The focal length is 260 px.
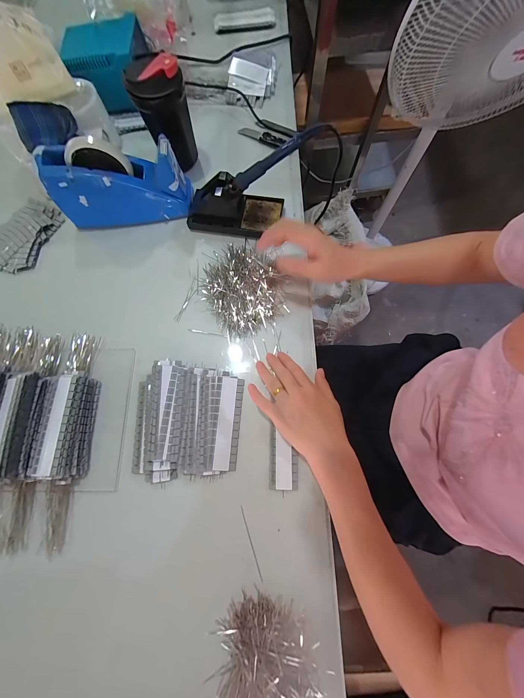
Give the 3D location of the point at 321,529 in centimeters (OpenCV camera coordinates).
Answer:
(7.8, 23.7, 34.4)

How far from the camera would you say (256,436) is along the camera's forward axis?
39.4 cm

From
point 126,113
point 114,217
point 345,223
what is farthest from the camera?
point 345,223

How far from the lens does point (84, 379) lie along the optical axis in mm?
371

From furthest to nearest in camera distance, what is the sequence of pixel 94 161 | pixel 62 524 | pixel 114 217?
pixel 114 217 → pixel 94 161 → pixel 62 524

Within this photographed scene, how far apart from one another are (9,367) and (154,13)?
0.692 metres

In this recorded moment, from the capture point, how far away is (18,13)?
382 mm

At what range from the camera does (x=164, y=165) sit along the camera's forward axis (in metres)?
0.396

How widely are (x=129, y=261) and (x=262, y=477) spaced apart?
41.8 cm

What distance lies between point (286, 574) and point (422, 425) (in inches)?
10.64

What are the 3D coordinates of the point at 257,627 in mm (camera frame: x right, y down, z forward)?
(-5, 323, 304)

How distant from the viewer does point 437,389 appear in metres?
0.394

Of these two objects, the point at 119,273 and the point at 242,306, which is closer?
the point at 242,306

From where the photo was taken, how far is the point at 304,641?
302mm

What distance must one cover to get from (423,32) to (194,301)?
565mm

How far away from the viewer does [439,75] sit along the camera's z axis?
500 millimetres

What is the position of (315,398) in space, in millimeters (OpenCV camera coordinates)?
(68, 64, 335)

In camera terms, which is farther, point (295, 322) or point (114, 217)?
point (114, 217)

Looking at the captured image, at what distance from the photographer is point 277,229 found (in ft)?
1.152

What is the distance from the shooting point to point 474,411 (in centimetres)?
28.2

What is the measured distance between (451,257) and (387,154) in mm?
1034

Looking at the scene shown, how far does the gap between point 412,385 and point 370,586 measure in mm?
279

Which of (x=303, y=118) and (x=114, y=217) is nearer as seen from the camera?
(x=114, y=217)
